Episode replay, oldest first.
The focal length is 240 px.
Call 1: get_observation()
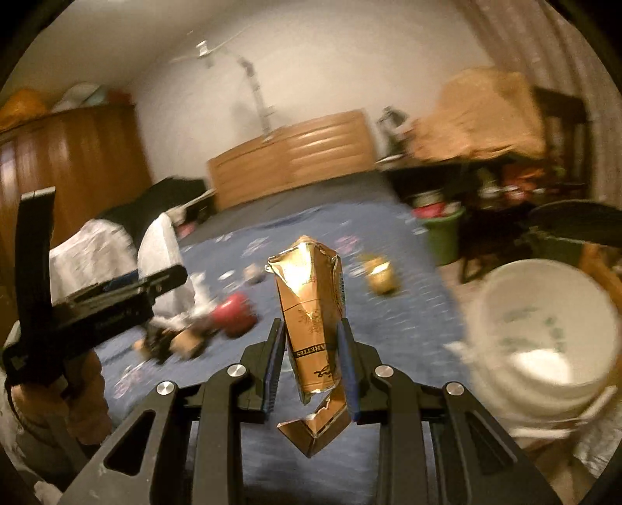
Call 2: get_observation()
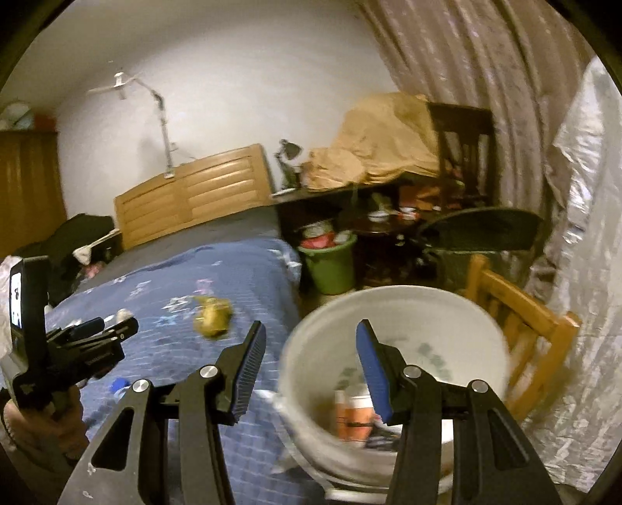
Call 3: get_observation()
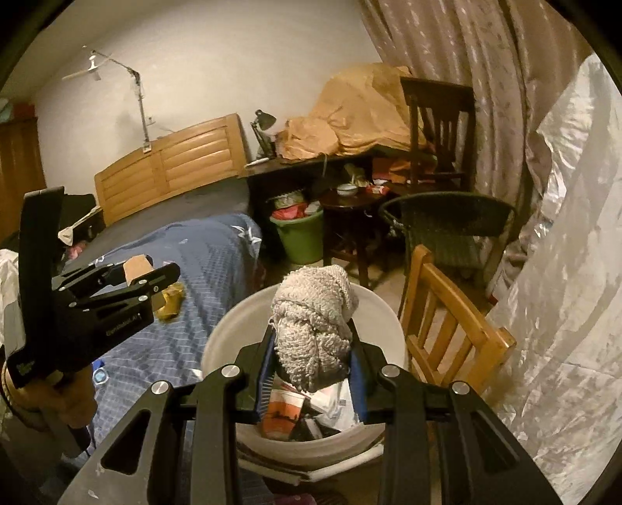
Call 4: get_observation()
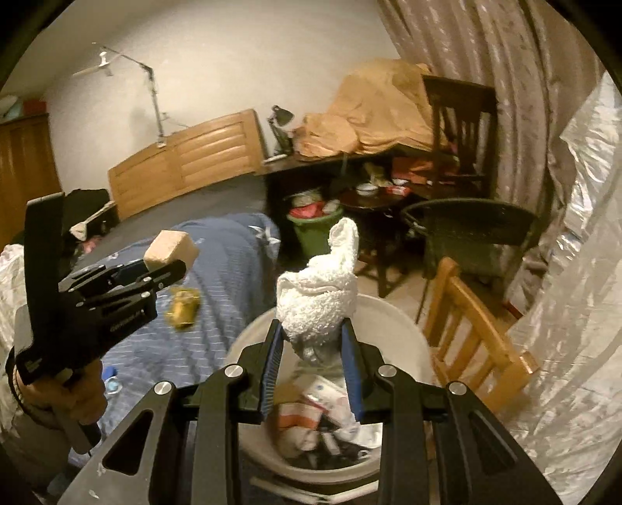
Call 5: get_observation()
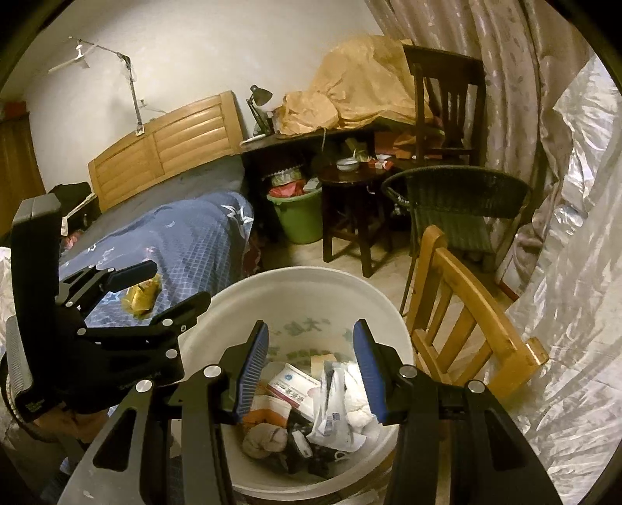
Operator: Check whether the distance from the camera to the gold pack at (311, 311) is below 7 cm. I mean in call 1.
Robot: No.
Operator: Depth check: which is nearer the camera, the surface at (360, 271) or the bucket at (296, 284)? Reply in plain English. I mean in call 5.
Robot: The bucket at (296, 284) is in front.
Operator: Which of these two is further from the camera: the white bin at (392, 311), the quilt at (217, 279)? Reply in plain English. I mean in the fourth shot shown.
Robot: I think the quilt.
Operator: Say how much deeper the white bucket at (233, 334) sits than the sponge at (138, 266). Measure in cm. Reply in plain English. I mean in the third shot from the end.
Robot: That's about 14.7 cm.
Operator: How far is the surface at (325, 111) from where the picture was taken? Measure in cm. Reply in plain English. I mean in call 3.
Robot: 143.3 cm or so.
